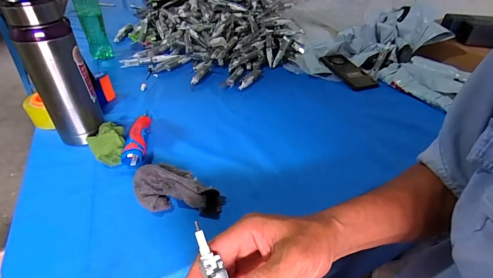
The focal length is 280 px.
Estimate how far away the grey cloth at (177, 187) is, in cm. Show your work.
Edges: (134, 191), (224, 197)
True size across the view: about 12.7 cm
Size in the image = sqrt((224 - 134)^2 + (197 - 191)^2) = 90 px
Depth = focal length * true size / size in the image = 280 * 12.7 / 90 = 39.5 cm
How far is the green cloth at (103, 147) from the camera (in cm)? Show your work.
Edges: (109, 121), (109, 166)
True size across the view: about 7.8 cm
Size in the image = 166 - 121 = 45 px
Depth = focal length * true size / size in the image = 280 * 7.8 / 45 = 48.5 cm
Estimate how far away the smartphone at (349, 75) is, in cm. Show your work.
Edges: (319, 59), (378, 85)
True size across the view: about 16.9 cm
Size in the image = sqrt((378 - 319)^2 + (85 - 59)^2) = 64 px
Depth = focal length * true size / size in the image = 280 * 16.9 / 64 = 73.9 cm
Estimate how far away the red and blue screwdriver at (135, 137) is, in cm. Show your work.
Edges: (147, 114), (129, 166)
True size across the view: about 10.0 cm
Size in the image = sqrt((147 - 129)^2 + (166 - 114)^2) = 55 px
Depth = focal length * true size / size in the image = 280 * 10.0 / 55 = 50.9 cm
